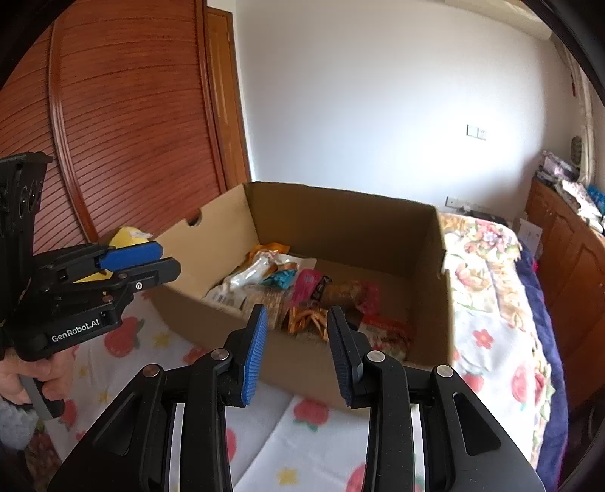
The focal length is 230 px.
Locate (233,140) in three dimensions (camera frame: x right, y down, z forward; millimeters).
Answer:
(-548, -954, 1814)

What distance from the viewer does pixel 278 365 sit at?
0.165 meters

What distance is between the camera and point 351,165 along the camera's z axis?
1756 mm

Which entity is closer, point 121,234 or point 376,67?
point 121,234

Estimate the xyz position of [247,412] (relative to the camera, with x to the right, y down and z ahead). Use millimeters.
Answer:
(-50, 162, 189)

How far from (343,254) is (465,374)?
253 mm

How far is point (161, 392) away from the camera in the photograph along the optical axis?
5.2cm

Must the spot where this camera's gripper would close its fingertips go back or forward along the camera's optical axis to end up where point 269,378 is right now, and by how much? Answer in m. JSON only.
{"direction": "forward", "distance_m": 0.070}

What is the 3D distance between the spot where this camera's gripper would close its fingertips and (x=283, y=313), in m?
0.148

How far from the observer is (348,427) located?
17.0 cm

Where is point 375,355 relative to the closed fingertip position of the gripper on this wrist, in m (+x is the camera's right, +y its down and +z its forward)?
(0.026, -0.001, -0.059)

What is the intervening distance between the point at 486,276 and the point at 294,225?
755mm

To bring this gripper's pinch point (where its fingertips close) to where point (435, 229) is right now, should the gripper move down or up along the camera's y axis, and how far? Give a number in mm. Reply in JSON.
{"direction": "up", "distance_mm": 60}

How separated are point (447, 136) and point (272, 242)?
163.9 centimetres

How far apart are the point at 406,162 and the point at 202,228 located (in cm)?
169.9

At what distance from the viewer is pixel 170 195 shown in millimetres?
830

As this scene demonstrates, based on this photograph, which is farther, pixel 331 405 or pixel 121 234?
pixel 121 234

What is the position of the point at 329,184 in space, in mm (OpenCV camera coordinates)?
(281, -567, 1946)

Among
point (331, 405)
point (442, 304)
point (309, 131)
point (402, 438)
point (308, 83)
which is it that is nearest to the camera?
point (402, 438)

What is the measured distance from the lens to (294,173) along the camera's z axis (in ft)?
6.647

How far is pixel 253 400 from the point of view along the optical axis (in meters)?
0.200

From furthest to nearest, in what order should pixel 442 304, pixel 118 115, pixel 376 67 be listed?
pixel 376 67 > pixel 118 115 > pixel 442 304

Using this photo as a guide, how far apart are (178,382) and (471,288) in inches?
32.59

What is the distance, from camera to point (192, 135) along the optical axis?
0.852m

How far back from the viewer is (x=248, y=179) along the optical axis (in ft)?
6.901

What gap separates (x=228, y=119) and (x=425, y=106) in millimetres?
1554

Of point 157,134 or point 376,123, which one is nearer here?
point 157,134
